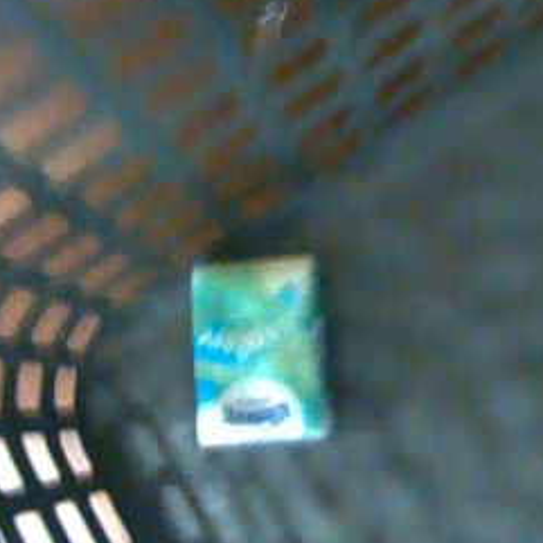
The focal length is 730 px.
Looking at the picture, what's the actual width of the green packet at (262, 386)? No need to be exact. It's about 2 inches across.
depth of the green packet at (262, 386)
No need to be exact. Maybe 12 inches.
